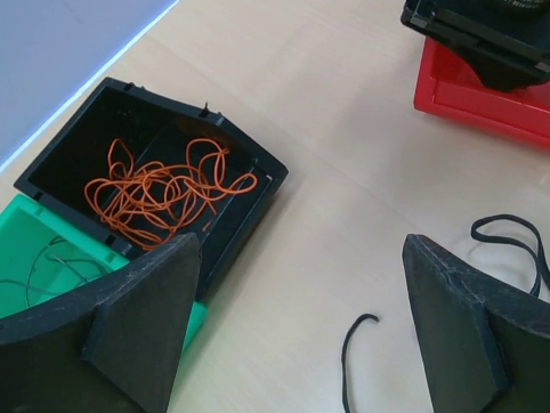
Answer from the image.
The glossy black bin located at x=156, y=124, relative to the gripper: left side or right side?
Left, I think.
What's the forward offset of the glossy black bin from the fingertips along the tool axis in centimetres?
About 22.4 cm, forward only.
